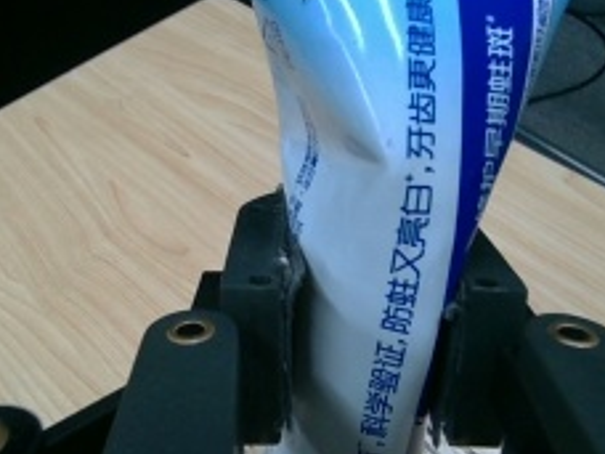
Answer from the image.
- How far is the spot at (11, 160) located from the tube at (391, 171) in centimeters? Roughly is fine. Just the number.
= 46
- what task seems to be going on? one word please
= grasping
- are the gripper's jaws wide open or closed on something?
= closed on something
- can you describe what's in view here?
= a black gripper is holding a shiny white and blue tube with chinese writing printed along it. behind it is a light wood-grain surface, with darker areas in the top corners. part of a dark cable shows at the right edge.
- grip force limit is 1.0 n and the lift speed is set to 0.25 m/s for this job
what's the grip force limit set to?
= 1.0 n
